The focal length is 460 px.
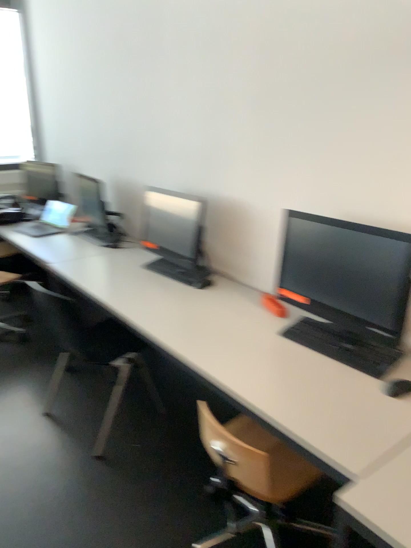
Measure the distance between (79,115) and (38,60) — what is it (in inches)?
49.9

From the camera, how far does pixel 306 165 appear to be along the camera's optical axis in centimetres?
206

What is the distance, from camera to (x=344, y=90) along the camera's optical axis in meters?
1.81

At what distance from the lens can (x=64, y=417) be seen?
8.25 ft

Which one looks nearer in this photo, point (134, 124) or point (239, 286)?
point (239, 286)

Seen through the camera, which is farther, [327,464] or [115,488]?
[115,488]

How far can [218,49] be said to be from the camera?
2420 mm

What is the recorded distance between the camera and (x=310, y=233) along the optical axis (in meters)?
1.90

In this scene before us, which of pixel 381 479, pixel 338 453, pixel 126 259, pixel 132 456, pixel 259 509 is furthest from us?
pixel 126 259

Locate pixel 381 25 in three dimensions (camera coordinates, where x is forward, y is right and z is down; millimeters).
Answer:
(1642, 636, -873)

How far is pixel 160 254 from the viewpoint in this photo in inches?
115

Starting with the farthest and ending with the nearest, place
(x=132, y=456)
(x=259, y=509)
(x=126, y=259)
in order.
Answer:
1. (x=126, y=259)
2. (x=132, y=456)
3. (x=259, y=509)

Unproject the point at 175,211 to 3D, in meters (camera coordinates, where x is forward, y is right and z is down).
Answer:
(2.67, -0.17, -0.33)

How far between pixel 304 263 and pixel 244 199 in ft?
2.04

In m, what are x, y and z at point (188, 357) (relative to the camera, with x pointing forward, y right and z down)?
(1.78, -0.06, 0.35)

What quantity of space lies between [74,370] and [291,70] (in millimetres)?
2235

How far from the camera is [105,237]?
3.49 metres

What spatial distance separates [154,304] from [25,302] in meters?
2.31

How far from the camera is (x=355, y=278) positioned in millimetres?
1690

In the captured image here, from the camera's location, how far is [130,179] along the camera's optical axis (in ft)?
11.7

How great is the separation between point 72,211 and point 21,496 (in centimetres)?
238

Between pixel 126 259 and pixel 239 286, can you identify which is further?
pixel 126 259

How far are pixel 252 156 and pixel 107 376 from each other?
65.7 inches
